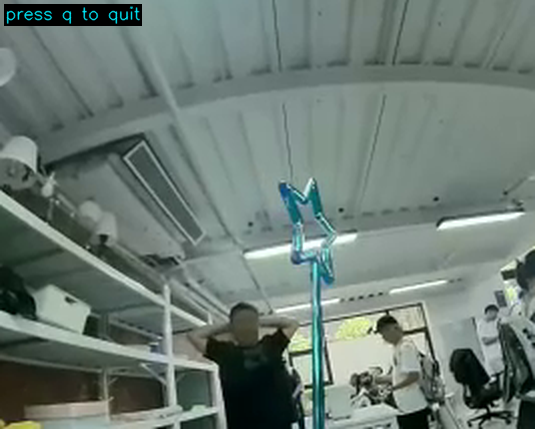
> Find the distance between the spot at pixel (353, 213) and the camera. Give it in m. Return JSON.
{"value_m": 3.47}
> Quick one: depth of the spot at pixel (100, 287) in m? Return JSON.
{"value_m": 1.81}
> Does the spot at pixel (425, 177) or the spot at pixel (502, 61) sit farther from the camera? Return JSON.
{"value": "spot at pixel (425, 177)"}
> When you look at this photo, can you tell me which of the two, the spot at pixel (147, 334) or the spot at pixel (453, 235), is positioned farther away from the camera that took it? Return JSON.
{"value": "spot at pixel (453, 235)"}
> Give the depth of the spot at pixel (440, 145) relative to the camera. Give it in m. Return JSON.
{"value_m": 2.57}
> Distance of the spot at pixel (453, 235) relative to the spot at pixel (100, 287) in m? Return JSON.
{"value_m": 4.40}
